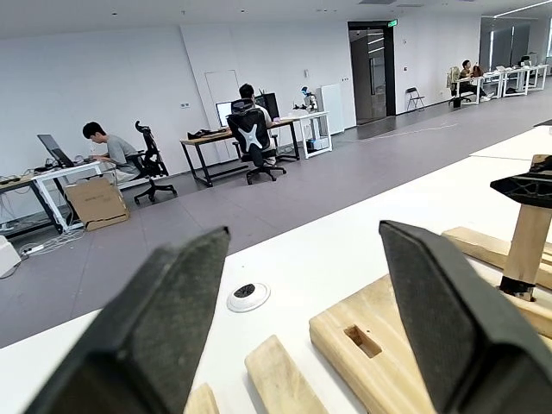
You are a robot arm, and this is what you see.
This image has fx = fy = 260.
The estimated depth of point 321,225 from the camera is 0.52 m.
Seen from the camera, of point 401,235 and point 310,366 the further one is point 310,366.
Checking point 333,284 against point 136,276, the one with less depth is point 136,276.
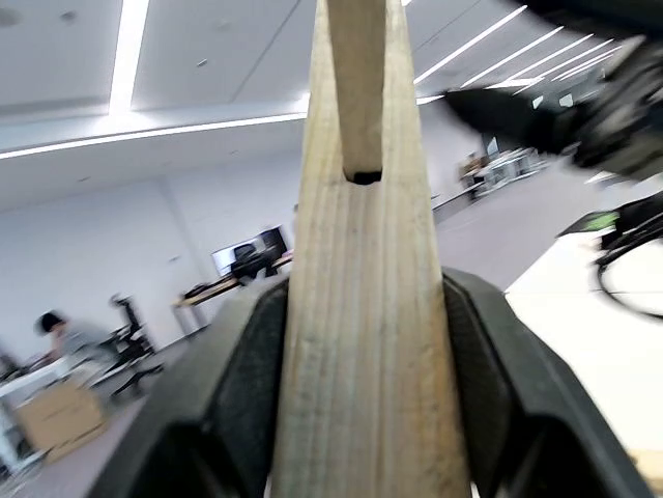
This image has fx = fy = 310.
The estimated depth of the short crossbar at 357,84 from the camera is 0.07 m.
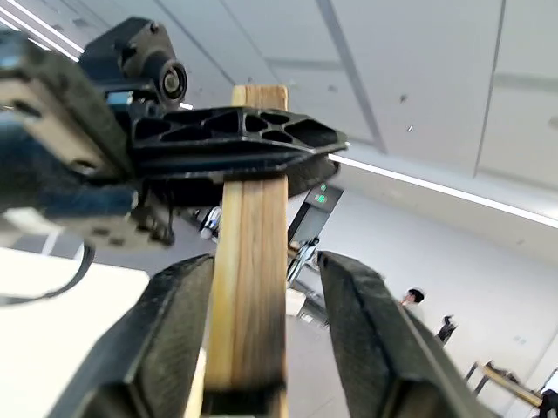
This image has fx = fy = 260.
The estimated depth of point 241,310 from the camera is 0.09 m.
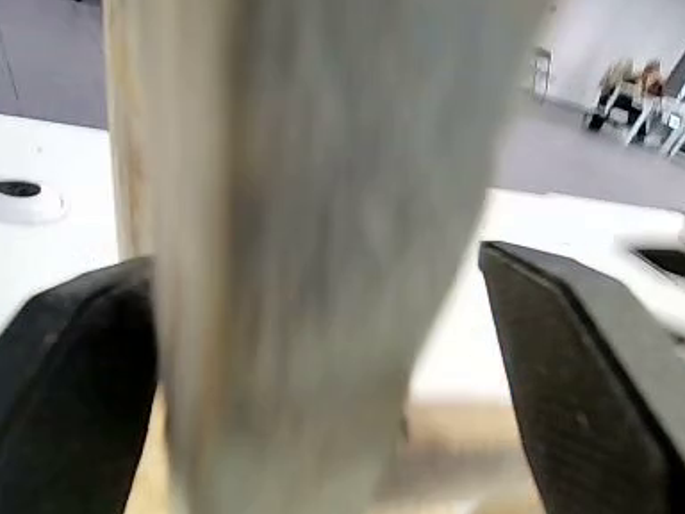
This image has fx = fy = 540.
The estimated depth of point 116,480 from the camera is 0.07 m.
